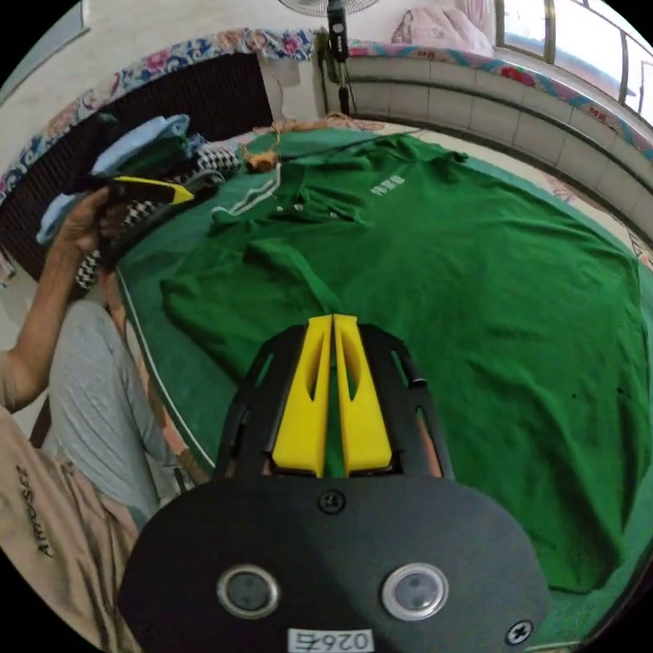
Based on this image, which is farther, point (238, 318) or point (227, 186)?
point (227, 186)

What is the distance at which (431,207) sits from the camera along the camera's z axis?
0.456 metres

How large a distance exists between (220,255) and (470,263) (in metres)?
0.500

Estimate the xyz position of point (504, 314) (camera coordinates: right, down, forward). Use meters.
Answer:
(0.296, -0.019, 0.319)

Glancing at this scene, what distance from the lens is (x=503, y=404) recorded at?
0.255 m

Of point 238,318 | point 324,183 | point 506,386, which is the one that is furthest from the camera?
point 324,183

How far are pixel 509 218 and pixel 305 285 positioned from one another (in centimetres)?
52.1

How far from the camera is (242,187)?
0.661m

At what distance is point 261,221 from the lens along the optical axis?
1.634 feet

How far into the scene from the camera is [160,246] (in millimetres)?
548

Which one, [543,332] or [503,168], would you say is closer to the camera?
[543,332]

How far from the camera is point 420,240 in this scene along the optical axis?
16.09 inches

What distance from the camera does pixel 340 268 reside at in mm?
395

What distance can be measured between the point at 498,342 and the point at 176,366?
528 mm

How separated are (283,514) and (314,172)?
2.420 ft

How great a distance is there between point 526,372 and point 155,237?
0.954 meters

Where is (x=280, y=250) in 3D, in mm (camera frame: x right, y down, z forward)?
(-89, -144, 422)

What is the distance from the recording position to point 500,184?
0.461 m

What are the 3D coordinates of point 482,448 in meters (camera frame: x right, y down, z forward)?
(0.199, 0.158, 0.234)

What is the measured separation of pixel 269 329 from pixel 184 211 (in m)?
0.614

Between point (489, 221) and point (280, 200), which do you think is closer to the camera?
point (489, 221)

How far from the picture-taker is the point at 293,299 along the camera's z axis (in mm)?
368

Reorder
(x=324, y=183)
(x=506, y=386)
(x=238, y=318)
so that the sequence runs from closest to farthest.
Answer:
1. (x=506, y=386)
2. (x=238, y=318)
3. (x=324, y=183)
